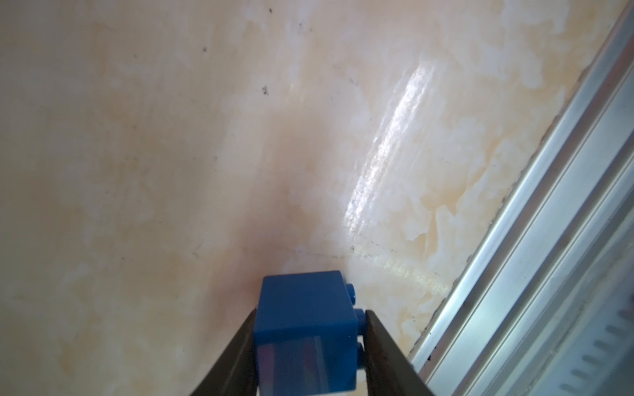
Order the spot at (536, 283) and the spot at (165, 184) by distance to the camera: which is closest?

spot at (165, 184)

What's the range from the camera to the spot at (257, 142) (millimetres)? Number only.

95

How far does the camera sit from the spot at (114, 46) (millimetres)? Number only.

84

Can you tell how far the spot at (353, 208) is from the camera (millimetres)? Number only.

105

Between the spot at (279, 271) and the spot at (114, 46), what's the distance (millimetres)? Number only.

109

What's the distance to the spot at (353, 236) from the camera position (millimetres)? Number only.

108

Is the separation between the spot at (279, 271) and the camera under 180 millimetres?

Yes.

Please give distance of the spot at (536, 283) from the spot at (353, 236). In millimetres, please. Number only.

110

